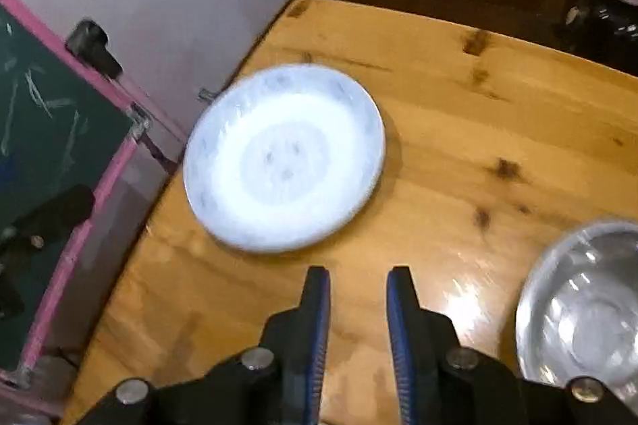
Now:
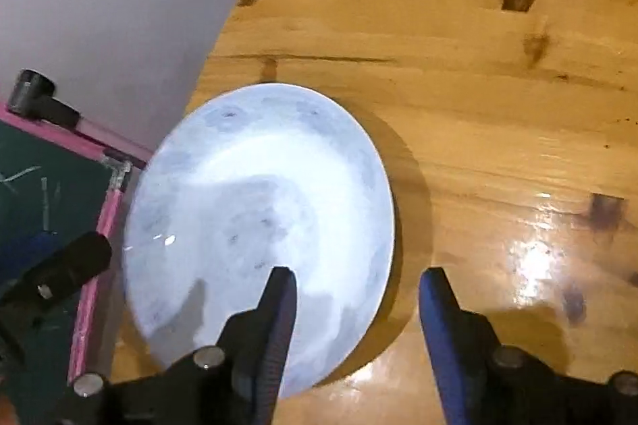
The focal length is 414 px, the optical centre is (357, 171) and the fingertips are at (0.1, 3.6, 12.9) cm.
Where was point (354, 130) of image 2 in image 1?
[365, 101]
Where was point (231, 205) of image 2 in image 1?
[271, 136]
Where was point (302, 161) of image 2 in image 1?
[326, 115]
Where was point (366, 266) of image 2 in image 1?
[358, 180]
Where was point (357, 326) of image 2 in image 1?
[346, 214]
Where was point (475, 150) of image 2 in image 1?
[433, 126]
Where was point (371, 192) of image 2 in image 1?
[369, 138]
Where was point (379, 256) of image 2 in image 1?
[367, 176]
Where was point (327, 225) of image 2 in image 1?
[336, 155]
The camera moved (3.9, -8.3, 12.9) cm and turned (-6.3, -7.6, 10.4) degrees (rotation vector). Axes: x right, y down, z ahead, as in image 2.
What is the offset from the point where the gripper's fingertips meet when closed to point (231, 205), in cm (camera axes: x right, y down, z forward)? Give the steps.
In image 1: (271, 136)
Lens distortion: small
Without the rotation = (271, 136) rotated by (6.3, 7.6, -10.4) degrees = (317, 102)
Parallax in y = 102 - 205 = -103 px
Pixels from centre = 102 - 171 = -69 px
Depth = (focal length · move down - pixels from centre · move ahead) / parallax = (414 · (-8.3) - (-69) · 12.9) / (-103) = (-3436.2 - (-890.1)) / (-103) = -2546.1 / (-103) = 24.7 cm
Right of the camera ≈ -7.8 cm
Down from the camera ≈ 2.1 cm
Offset = (right, down, depth) - fingertips = (-7.8, 2.1, 24.7) - (0.1, 3.6, 12.9) = (-7.9, -1.5, 11.8) cm
If I closed now, would that point be between the fingertips? no
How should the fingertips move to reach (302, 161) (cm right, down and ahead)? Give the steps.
In image 1: (326, 115)
Lens distortion: small
Without the rotation = (326, 115) rotated by (6.3, 7.6, -10.4) degrees = (367, 70)
Parallax in y = 70 - 161 = -91 px
Pixels from centre = 70 - 171 = -101 px
Depth = (focal length · move down - pixels from centre · move ahead) / parallax = (414 · (-8.3) - (-101) · 12.9) / (-91) = (-3436.2 - (-1302.9)) / (-91) = -2133.3 / (-91) = 23.4 cm
Right of the camera = (x - centre x) · depth / focal length = (302 - 357) · 23.4 / 414 = -3.1 cm
Down from the camera = (y - centre y) · depth / focal length = (161 - 171) · 23.4 / 414 = -0.6 cm
Offset = (right, down, depth) - fingertips = (-3.1, -0.6, 23.4) - (0.1, 3.6, 12.9) = (-3.2, -4.2, 10.5) cm
If I closed now, would that point be between the fingertips? no
